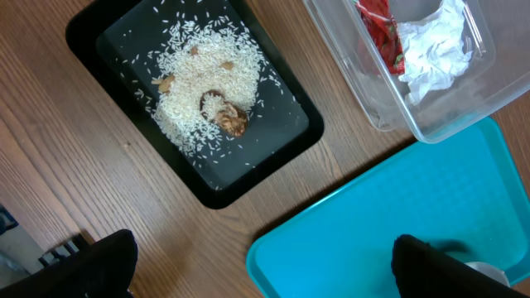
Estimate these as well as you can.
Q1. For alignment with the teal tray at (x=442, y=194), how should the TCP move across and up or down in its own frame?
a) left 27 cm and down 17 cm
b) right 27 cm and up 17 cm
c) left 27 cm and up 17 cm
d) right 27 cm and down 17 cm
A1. d

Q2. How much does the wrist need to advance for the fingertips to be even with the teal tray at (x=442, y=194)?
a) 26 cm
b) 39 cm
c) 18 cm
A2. a

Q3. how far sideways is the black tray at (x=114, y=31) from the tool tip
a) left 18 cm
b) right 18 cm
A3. a

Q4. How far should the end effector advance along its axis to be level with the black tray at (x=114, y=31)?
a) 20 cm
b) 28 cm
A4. b

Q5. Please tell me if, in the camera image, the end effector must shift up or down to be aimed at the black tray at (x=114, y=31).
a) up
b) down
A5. a

